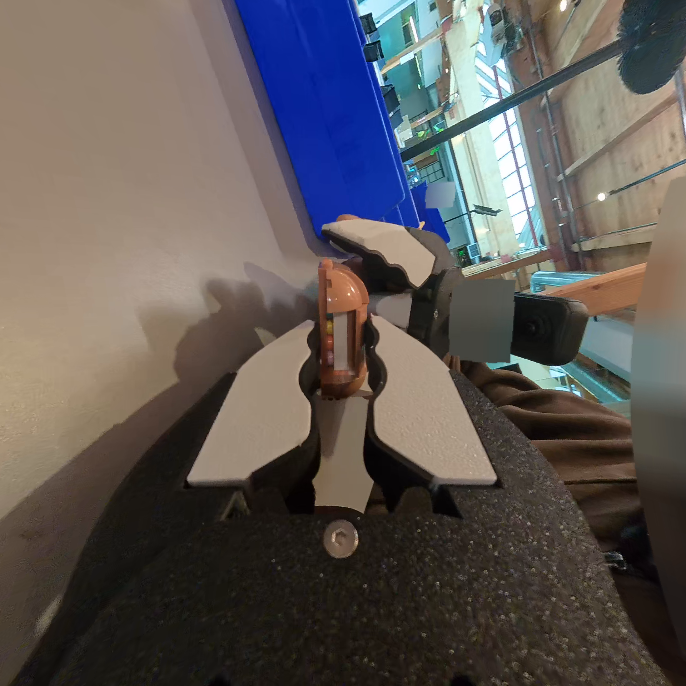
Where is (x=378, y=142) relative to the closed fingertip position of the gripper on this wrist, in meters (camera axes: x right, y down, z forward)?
(0.034, -0.175, 0.122)

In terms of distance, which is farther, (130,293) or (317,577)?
(130,293)

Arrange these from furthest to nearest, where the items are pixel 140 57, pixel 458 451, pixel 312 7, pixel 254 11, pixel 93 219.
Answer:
pixel 254 11 > pixel 312 7 > pixel 140 57 > pixel 93 219 > pixel 458 451

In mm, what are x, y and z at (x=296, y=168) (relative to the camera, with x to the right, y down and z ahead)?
(-50, -186, 307)

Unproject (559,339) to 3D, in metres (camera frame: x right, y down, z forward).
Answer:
(0.135, -0.002, 0.179)

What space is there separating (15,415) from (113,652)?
76mm

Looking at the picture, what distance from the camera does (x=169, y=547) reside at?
52 millimetres

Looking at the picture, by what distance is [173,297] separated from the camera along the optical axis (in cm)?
13.5

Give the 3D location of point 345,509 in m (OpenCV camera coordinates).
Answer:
(0.002, 0.132, 0.228)

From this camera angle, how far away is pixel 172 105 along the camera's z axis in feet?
0.550

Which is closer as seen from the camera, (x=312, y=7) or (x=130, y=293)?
(x=130, y=293)

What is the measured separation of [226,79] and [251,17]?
117mm

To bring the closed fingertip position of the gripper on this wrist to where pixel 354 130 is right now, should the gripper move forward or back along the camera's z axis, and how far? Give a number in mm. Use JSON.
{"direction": "forward", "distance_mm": 129}

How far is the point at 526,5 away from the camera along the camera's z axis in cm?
410.0

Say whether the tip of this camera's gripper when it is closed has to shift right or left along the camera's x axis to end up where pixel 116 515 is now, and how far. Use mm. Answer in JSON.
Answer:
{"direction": "left", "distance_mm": 44}

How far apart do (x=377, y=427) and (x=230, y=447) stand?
3.7cm

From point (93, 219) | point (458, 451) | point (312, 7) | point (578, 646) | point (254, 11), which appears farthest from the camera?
point (254, 11)

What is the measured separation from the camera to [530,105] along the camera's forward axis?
470.5 centimetres

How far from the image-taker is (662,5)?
1020 millimetres

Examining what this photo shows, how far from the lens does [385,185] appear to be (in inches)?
10.76

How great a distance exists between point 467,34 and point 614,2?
2685mm

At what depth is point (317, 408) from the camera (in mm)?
229

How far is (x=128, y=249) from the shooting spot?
12.1 centimetres

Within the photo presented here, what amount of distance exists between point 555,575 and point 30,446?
0.421ft

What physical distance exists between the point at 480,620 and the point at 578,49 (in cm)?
588.0

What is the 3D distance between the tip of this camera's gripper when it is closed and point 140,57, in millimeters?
181

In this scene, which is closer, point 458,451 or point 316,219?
point 458,451
